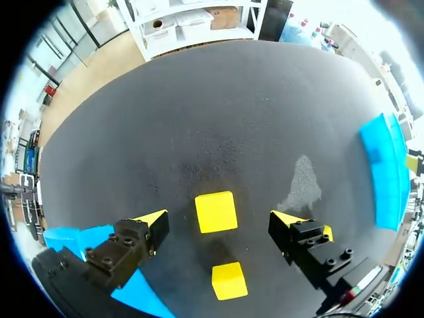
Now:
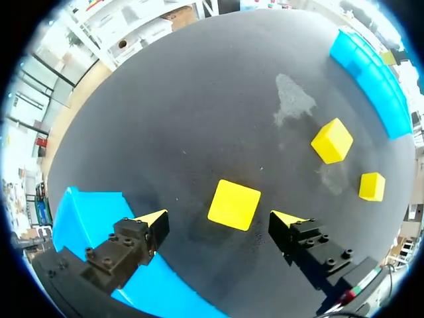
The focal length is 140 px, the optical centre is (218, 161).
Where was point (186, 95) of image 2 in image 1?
[201, 154]
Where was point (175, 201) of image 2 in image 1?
[167, 251]
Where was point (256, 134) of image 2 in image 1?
[254, 220]
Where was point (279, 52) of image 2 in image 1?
[313, 122]
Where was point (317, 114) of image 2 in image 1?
[317, 208]
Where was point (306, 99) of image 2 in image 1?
[314, 191]
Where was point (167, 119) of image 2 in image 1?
[174, 176]
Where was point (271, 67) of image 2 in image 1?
[298, 145]
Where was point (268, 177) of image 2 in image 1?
[249, 256]
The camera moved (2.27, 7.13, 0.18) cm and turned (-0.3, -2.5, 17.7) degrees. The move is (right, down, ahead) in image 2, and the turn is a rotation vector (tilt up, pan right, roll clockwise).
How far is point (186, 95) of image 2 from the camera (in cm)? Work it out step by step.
Same point in image 1: (201, 154)
Lens distortion: too large to triangulate
Depth ≈ 14.0 cm
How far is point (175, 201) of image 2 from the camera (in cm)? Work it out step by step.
Same point in image 1: (167, 251)
Lens distortion: too large to triangulate
Depth ≈ 12.4 cm
